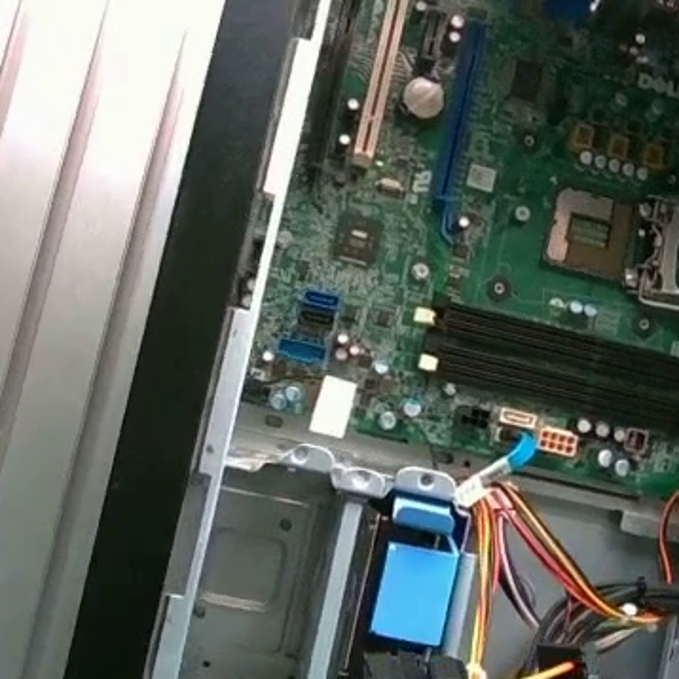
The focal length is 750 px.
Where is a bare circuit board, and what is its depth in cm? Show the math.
Pixel: (492, 141)
Edges: (469, 455), (572, 24)
Size in pixels = √((572 - 469)² + (455 - 24)²) = 443 px
Actual size ≈ 22.1 cm
Depth = focal length · actual size / size in pixels = 750 · 22.1 / 443 = 37.4 cm
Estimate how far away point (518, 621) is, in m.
0.370
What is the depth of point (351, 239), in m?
0.353
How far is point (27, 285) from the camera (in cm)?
35.6
